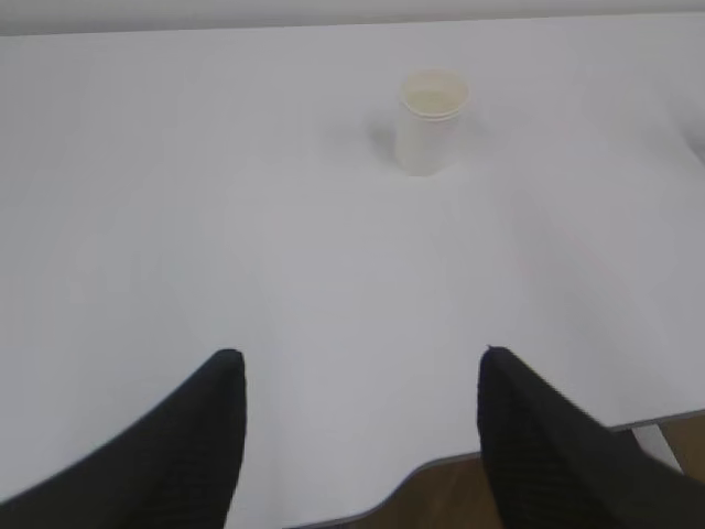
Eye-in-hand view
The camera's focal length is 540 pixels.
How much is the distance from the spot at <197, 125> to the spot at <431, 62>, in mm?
287 mm.
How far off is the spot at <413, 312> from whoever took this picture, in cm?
44.7 cm.
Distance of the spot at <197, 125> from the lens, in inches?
22.5 in.
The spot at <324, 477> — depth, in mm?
367 mm.
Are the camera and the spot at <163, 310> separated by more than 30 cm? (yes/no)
Yes.
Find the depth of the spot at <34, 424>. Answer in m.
0.381 m.
